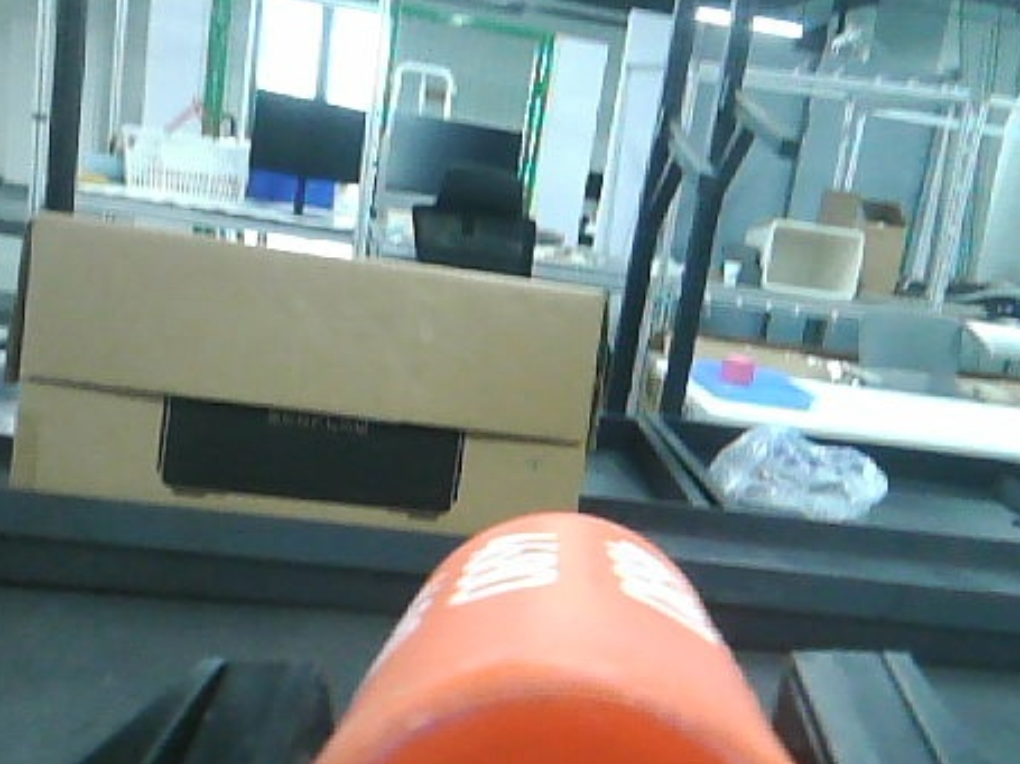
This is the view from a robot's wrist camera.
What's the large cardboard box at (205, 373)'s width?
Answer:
around 209 millimeters
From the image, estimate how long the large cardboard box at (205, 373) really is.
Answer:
around 450 millimeters
